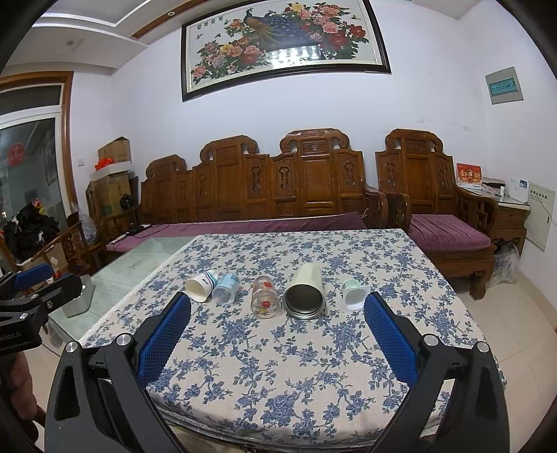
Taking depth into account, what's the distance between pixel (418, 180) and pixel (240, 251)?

1393 mm.

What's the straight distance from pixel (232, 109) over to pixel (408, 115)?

1421 mm.

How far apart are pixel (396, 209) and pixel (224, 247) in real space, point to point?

893 mm.

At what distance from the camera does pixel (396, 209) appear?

1021 mm.

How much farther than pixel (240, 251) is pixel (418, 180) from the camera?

504 mm.

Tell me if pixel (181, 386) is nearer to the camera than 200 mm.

Nope.

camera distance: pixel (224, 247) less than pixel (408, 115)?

Yep.

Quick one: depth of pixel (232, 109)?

1533 mm.

